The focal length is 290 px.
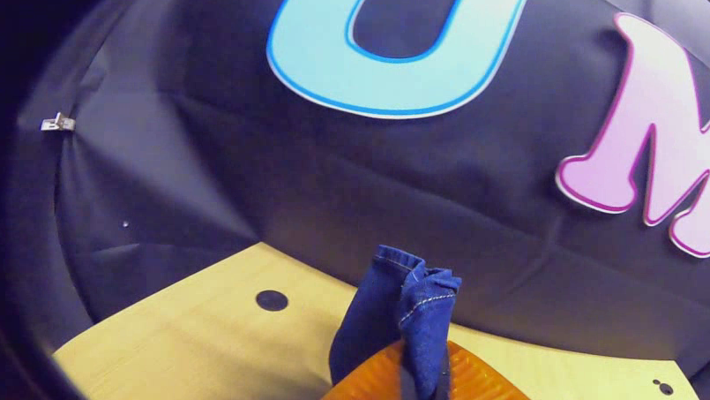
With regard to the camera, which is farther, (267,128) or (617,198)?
(267,128)

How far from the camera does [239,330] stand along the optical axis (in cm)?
33.5

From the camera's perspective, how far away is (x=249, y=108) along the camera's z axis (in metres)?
0.370

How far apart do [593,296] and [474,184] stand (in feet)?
0.885

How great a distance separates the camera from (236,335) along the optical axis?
325 millimetres

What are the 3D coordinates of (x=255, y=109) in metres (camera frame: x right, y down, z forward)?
(-0.147, -0.143, 0.366)

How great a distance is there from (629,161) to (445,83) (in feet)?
0.714

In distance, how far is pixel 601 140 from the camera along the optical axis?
197 millimetres

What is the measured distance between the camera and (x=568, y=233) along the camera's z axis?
0.257m

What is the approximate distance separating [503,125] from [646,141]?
0.165 metres

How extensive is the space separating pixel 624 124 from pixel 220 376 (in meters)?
0.548

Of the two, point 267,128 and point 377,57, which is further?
point 267,128

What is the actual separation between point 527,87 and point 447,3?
12.8 cm

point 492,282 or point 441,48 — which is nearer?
point 441,48

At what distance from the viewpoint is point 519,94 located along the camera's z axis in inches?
8.83

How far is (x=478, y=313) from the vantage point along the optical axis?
0.375 m

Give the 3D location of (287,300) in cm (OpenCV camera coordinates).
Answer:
(-11.7, 17.8, 42.3)

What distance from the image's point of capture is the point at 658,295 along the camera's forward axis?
8.37 inches

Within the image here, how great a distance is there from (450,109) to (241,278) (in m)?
0.433

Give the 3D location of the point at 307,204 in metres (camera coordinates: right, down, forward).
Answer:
(-0.070, 0.007, 0.410)

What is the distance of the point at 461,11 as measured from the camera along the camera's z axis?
0.200m
